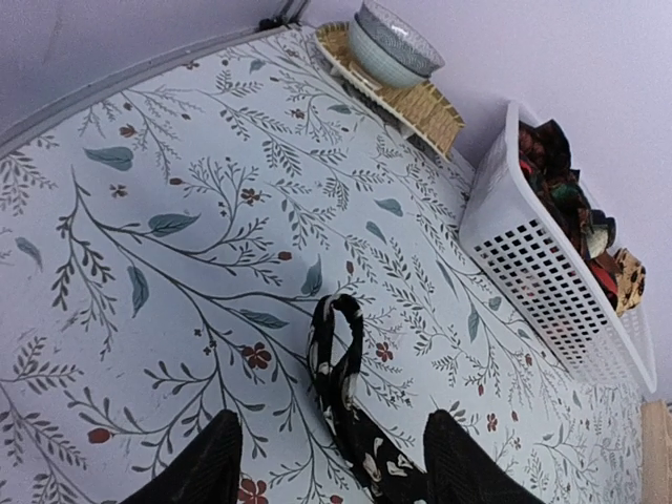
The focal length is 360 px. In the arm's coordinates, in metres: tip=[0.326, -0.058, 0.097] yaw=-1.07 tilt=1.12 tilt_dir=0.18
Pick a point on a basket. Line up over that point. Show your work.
Basket: pixel (509, 233)
Where the gripper would land: (234, 435)
Error right in the image ~ 0.196 m
Error up in the image ~ 0.158 m
Image right, in the arm's axes = (cos(yaw), sin(yaw)) = (cos(-1.07), sin(-1.07)) = (0.480, -0.877)
Image up, in the arm's axes = (-sin(yaw), cos(yaw)) = (0.877, 0.480)
Move = error right * image right + error up * image up = 0.196 * (0.480, -0.877) + 0.158 * (0.877, 0.480) = (0.233, -0.096) m
Target = tip + move = (0.326, -0.058) + (0.233, -0.096) = (0.559, -0.154) m
Distance to move = sqrt(0.233**2 + (-0.096)**2) = 0.252 m
Lined up to begin with (within 0.02 m)? 0.252 >= 0.02, so no
